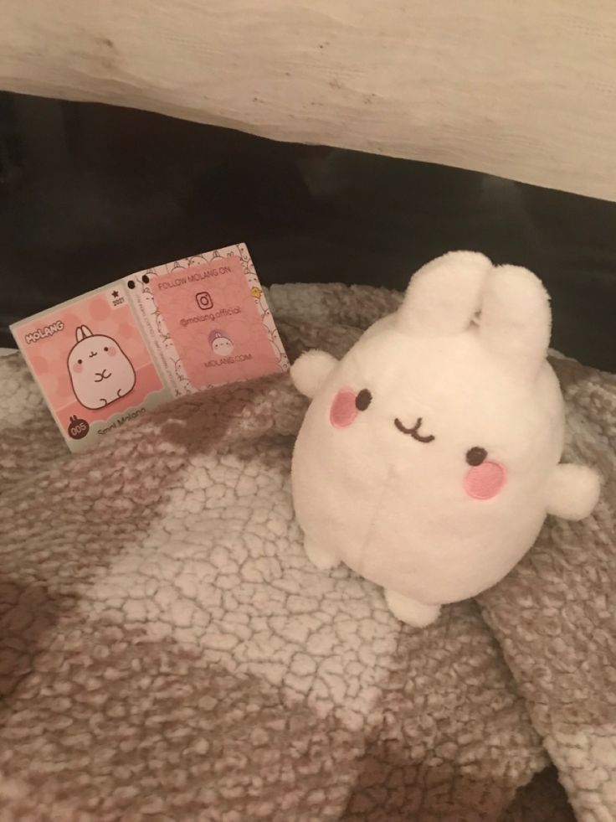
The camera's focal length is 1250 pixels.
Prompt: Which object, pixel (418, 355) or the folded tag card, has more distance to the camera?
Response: The folded tag card

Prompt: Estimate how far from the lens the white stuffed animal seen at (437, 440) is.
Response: 44.6 cm

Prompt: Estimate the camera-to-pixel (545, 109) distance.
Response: 46.5 cm

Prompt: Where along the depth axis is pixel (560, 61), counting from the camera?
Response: 44.8 cm

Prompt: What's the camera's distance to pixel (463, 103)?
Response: 47.4 cm

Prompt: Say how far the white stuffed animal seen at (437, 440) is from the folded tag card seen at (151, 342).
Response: 17.8 cm

